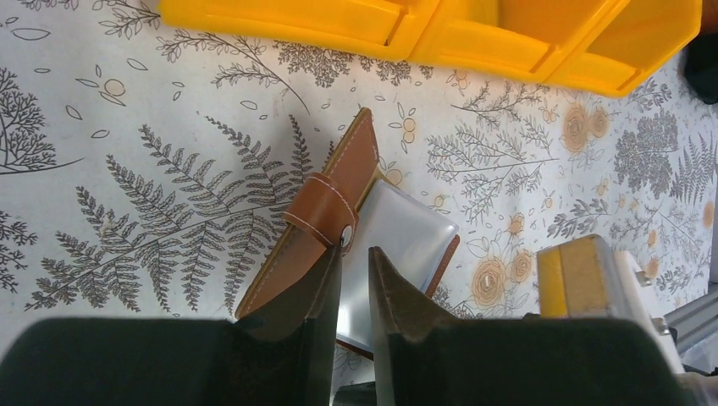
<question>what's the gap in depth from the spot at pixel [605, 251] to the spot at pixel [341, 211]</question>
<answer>0.033 m</answer>
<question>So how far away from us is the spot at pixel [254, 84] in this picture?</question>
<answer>0.188 m</answer>
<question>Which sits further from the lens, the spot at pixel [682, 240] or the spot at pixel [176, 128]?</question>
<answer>the spot at pixel [682, 240]</answer>
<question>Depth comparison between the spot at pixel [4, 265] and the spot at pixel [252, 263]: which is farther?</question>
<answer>the spot at pixel [252, 263]</answer>
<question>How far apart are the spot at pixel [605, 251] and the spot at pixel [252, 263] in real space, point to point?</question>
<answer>0.160 m</answer>
